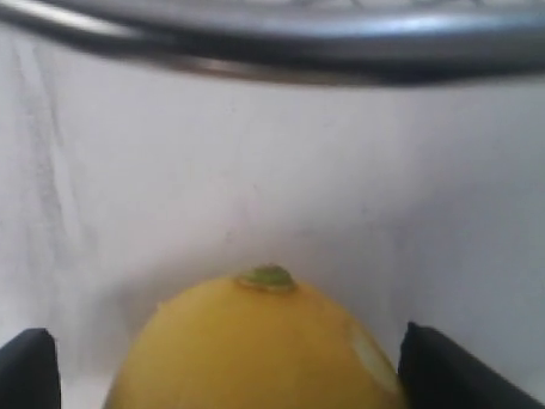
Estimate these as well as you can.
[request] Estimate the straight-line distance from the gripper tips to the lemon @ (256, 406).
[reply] I'd put it at 1.5 in.
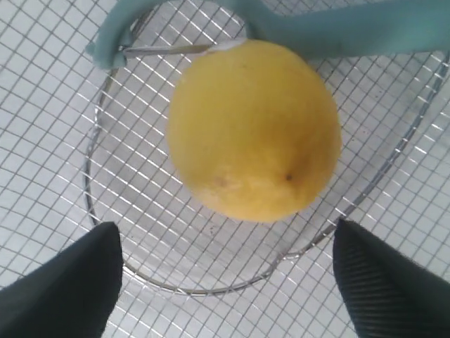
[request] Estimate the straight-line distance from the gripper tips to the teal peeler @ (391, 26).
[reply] I'd put it at 4.0 in.
